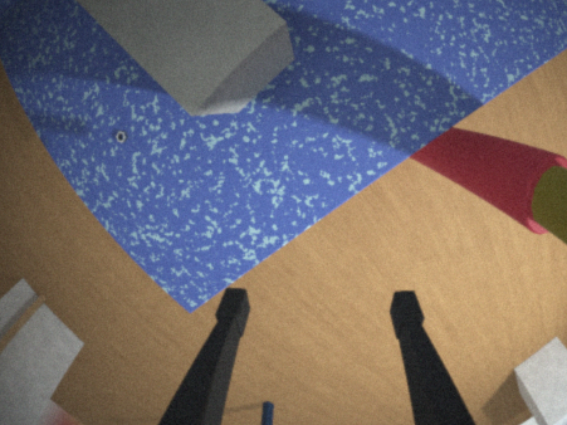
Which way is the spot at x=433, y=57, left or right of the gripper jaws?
right

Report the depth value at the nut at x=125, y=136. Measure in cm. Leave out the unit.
18.4

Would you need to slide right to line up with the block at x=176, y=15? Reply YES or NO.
NO

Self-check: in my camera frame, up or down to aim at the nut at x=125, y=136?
up

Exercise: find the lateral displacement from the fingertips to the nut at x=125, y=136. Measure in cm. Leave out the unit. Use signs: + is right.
-16.9

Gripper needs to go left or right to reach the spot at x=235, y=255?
left

